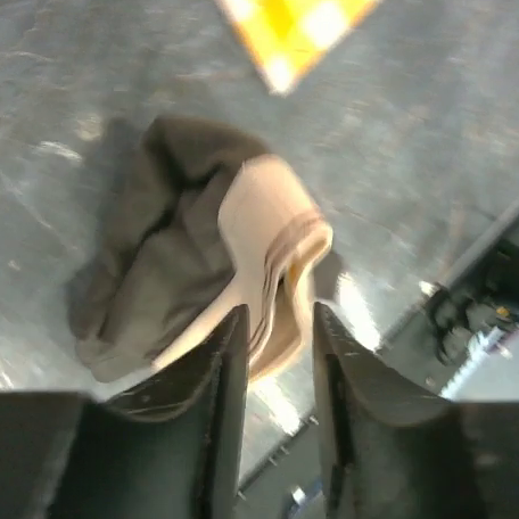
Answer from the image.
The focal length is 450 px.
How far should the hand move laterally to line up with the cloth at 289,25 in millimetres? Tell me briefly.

Probably 5 millimetres to the right.

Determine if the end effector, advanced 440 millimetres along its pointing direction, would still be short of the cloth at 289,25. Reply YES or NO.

NO

